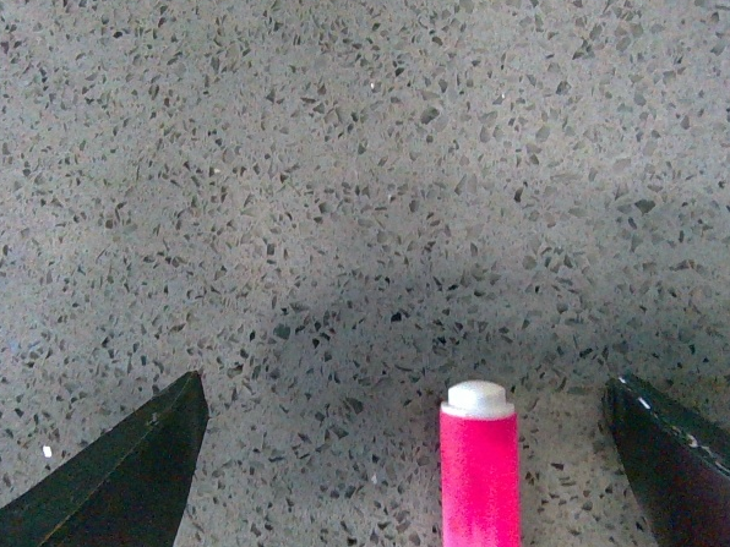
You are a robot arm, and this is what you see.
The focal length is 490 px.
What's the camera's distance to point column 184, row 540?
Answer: 10.3cm
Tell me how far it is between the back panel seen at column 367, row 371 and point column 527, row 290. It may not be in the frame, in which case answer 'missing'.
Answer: missing
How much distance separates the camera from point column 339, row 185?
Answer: 10.9cm
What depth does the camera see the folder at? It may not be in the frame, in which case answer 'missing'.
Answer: missing
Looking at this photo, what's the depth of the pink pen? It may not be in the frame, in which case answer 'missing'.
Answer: 8.8cm
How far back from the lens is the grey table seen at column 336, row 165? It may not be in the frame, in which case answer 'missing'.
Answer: 11.0cm
